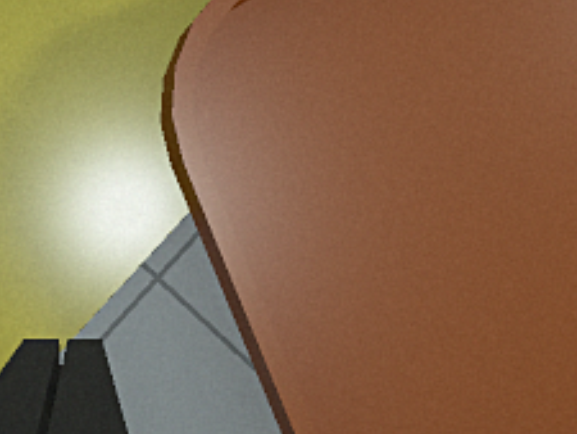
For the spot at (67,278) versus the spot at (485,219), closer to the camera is the spot at (67,278).
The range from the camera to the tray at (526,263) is 19 cm.
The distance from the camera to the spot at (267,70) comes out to 17 cm.
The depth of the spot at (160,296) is 17 cm.
